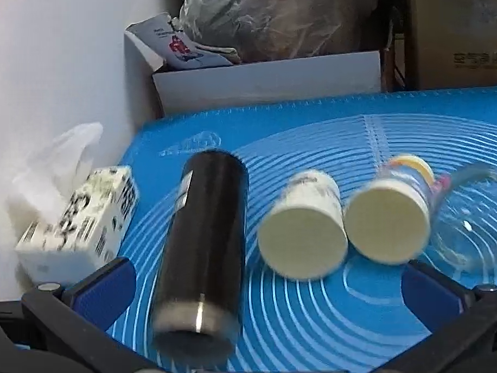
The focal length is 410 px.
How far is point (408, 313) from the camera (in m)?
0.278
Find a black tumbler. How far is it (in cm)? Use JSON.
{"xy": [195, 297], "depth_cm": 25.0}
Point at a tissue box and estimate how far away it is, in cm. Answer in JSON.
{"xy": [63, 253], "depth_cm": 32.3}
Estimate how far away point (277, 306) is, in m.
0.305
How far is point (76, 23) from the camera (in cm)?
46.9
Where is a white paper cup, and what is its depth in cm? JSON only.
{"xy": [301, 236], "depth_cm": 30.5}
